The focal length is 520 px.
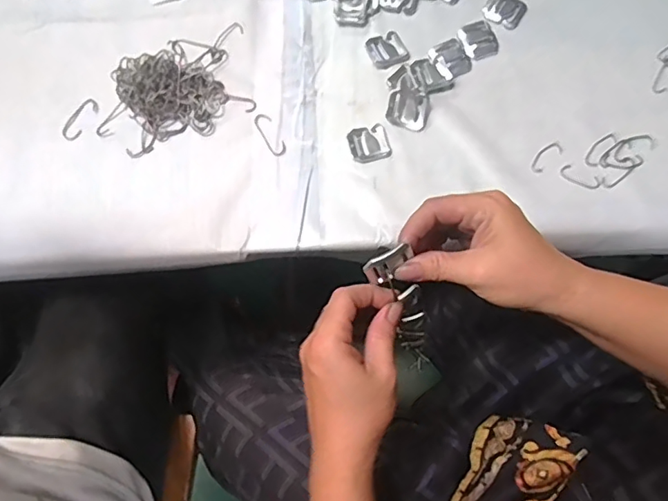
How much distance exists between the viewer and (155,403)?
53.7cm

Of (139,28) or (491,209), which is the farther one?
(139,28)

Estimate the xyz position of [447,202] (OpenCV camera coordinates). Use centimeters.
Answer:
(7.4, -3.1, 33.4)

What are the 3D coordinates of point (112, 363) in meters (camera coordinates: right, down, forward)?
(-0.213, 0.109, 0.514)

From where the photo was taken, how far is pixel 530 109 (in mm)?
458

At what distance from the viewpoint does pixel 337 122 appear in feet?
1.531

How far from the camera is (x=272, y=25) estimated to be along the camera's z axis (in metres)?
0.501

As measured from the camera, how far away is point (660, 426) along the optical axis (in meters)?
0.293

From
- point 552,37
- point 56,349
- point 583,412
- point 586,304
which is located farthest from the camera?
point 56,349

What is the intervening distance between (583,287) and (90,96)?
0.453m

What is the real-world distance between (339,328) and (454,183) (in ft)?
0.592

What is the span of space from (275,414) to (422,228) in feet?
0.830

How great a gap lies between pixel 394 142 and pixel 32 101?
33.7 cm

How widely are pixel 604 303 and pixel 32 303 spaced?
0.604 metres

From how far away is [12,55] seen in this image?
51.9 centimetres

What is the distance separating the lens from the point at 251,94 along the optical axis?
482 millimetres

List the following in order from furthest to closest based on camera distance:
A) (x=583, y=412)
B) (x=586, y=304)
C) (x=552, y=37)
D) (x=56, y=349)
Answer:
(x=56, y=349)
(x=552, y=37)
(x=583, y=412)
(x=586, y=304)

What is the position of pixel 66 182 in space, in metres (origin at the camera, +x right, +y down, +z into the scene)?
(-0.233, -0.059, 0.475)

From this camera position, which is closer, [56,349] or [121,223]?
[121,223]

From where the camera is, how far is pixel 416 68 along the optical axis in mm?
469

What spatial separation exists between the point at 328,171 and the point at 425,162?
84 mm

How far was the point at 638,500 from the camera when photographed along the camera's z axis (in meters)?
0.247
